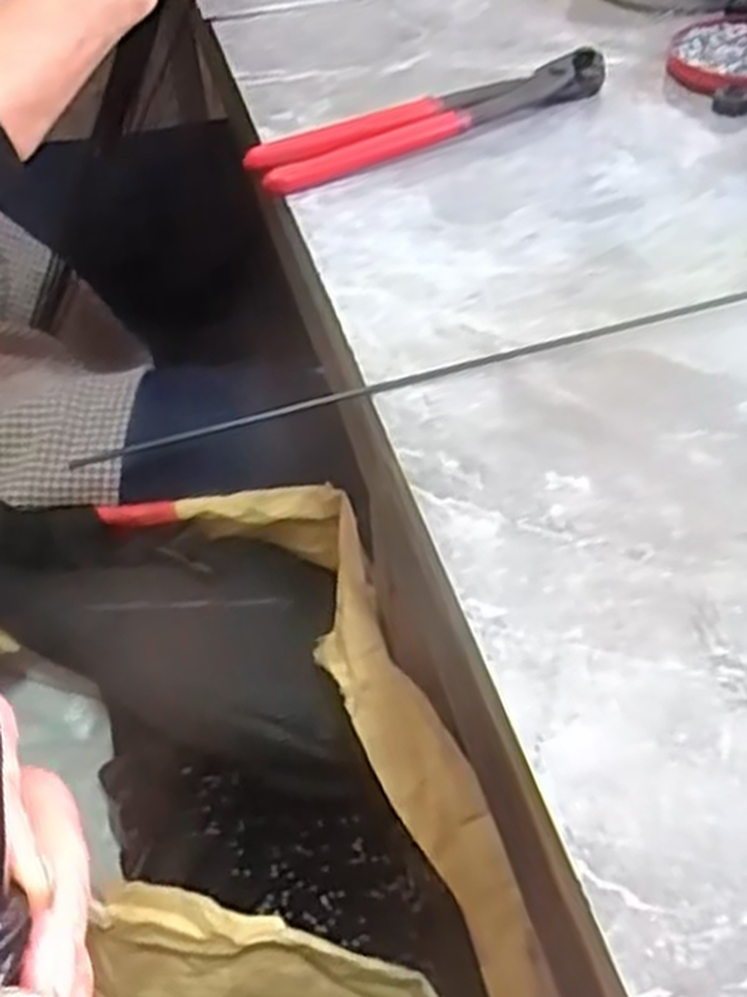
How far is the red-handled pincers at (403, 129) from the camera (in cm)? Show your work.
Opposite edges: (252, 173), (604, 68)
Physical span ≈ 19.5 cm
Apparent span = √((604 - 252)² + (173 - 68)²) = 367 px
Focal length ≈ 1070 px
Distance from the camera = focal length · physical span / apparent span = 1070 · 19.5 / 367 = 56.9 cm
